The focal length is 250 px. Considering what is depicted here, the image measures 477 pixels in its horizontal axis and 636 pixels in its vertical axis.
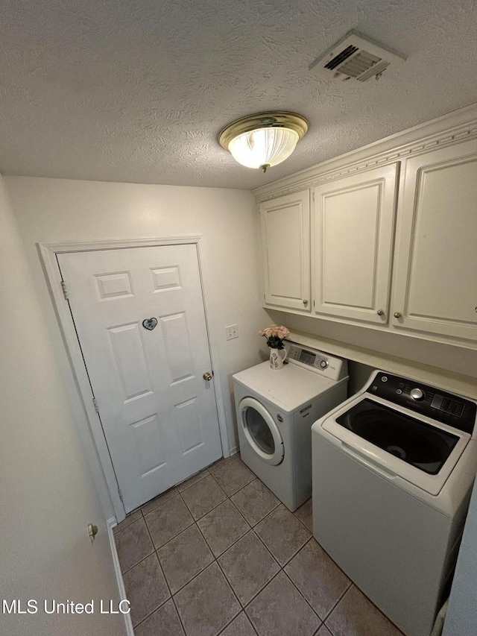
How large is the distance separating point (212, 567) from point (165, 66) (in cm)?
235

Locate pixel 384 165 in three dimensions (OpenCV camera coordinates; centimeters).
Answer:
(75, -78, 128)

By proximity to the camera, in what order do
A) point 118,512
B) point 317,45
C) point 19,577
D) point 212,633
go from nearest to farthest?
point 19,577 → point 317,45 → point 212,633 → point 118,512

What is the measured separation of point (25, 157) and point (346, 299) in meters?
1.79

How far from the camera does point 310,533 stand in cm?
168

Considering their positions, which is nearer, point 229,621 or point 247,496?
point 229,621

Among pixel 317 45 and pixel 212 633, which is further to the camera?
pixel 212 633

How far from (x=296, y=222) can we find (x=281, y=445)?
5.10ft

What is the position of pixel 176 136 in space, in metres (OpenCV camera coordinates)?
(-0.25, -0.74, 1.01)

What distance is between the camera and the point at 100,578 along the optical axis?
40.2 inches

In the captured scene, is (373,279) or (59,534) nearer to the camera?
(59,534)

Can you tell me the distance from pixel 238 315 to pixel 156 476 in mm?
1432

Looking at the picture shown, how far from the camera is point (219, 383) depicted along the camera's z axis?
7.09 feet

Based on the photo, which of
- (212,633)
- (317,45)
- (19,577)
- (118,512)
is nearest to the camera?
(19,577)

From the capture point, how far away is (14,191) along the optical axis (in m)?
1.29

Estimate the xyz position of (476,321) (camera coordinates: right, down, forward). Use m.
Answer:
(1.07, 0.02, 1.12)

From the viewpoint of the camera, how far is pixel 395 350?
171 centimetres

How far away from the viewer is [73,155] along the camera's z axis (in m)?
1.11

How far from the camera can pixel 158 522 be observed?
183 centimetres

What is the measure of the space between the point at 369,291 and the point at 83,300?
1.72 meters

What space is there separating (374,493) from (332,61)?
1.63m

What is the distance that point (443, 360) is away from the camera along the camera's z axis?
4.92ft

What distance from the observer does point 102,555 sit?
1221 mm
